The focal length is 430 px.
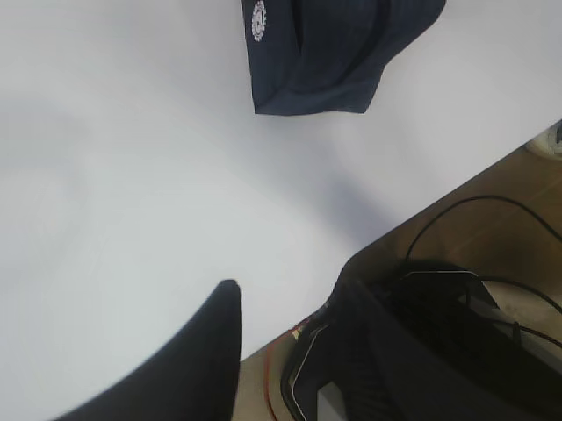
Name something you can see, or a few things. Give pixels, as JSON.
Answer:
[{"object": "bag", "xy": [338, 52]}]

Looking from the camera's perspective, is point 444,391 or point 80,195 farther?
point 80,195

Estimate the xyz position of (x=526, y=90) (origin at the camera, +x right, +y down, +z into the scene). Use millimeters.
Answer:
(279, -120, 496)

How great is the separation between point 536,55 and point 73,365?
1.979 ft

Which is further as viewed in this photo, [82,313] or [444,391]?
[82,313]

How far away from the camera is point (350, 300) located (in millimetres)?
103

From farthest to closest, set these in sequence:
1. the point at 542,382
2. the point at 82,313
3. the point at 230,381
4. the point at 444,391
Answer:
the point at 542,382 → the point at 82,313 → the point at 230,381 → the point at 444,391

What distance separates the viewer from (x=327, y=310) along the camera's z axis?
1.461 ft

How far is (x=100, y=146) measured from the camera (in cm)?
46.9

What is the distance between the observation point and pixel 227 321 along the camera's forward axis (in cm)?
9.2

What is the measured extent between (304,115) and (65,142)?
0.853 ft

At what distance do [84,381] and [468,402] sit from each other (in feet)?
1.466

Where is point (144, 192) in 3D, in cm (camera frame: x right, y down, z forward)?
(-14.5, -0.4, 46.1)

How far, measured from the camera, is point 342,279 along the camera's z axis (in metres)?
0.459

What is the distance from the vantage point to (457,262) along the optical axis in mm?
1173

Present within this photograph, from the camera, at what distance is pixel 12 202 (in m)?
0.454

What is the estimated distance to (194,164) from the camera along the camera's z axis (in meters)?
0.468

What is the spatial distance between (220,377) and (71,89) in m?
0.477
